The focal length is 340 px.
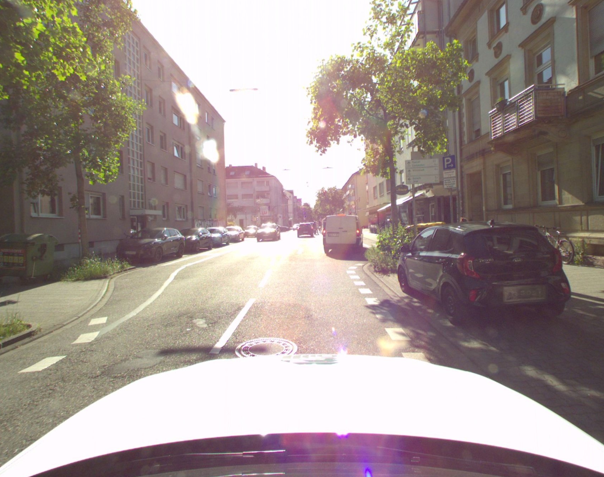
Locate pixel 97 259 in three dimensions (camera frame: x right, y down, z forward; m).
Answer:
(-7.20, 0.73, 12.16)

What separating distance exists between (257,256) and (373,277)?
27.5 feet

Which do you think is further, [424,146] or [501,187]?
[501,187]

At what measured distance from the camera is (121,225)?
21.1 m

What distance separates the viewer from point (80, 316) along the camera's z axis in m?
6.65

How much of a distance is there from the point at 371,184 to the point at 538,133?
33.3 meters

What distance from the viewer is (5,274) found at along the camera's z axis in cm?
993

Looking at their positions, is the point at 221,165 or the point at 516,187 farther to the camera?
the point at 221,165

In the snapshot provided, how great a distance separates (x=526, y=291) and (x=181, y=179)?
30677 millimetres

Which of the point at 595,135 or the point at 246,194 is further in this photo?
the point at 246,194

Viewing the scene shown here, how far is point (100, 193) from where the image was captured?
19192 mm

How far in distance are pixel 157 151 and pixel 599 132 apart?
84.9 feet

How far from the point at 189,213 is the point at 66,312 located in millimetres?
26567

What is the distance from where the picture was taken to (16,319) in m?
5.80

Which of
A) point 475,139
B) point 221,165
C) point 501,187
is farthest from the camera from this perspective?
point 221,165

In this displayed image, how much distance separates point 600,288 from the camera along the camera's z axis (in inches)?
258

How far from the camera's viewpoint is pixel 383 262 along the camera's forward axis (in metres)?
11.1

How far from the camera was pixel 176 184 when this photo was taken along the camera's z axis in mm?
30054

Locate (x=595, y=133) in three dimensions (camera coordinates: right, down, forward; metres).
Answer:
(7.82, -2.77, 9.03)

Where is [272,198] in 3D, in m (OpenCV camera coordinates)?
(-6.90, -9.03, 79.00)

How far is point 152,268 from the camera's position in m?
14.7

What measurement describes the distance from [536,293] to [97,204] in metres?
21.0

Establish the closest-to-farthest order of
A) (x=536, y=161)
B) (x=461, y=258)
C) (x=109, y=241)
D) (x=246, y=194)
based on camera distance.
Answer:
(x=461, y=258) → (x=536, y=161) → (x=109, y=241) → (x=246, y=194)
